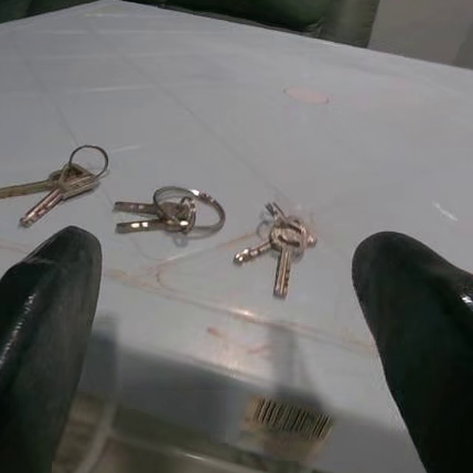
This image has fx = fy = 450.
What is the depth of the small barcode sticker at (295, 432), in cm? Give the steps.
Physical size ≈ 3.1 cm
Endpoints: (244, 419), (325, 440)
Apparent size = √((325 − 244)² + (440 − 419)²) = 84 px
Distance = focal length × physical size ÷ apparent size = 450 × 3.1 ÷ 84 = 16.6 cm
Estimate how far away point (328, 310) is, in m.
0.204
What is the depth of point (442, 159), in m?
0.385
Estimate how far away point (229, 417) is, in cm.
17.6
